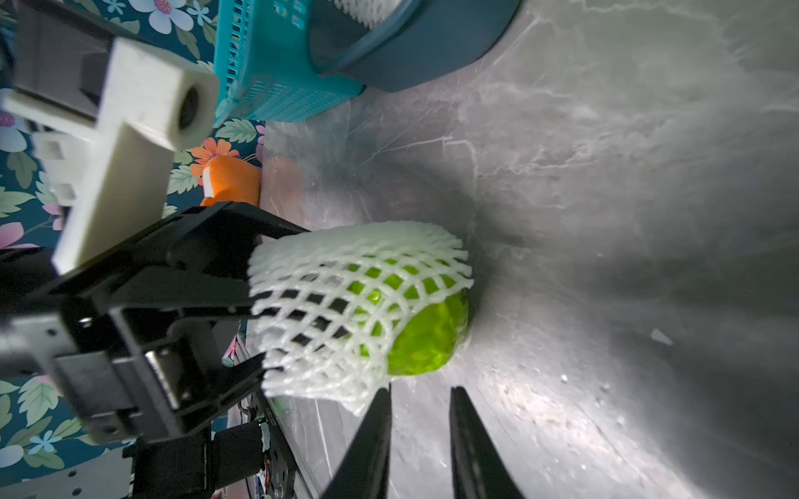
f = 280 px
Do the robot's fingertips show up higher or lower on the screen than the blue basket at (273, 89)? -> lower
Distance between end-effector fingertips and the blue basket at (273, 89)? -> approximately 0.261 metres
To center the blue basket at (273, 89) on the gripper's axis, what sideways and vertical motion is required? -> left by 0.124 metres and up by 0.092 metres
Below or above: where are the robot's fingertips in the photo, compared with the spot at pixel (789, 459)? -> above
